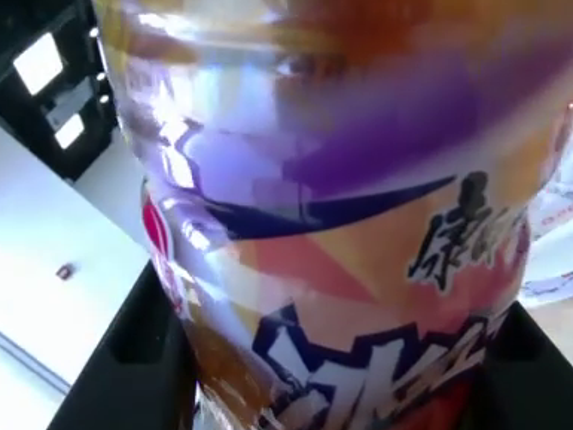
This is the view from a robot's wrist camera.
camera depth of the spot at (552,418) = 7.1 centimeters
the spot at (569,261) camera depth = 43.2 centimeters
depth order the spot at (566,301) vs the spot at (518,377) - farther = The spot at (566,301)
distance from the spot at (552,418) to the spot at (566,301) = 44.9 centimeters
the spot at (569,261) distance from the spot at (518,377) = 41.2 centimeters
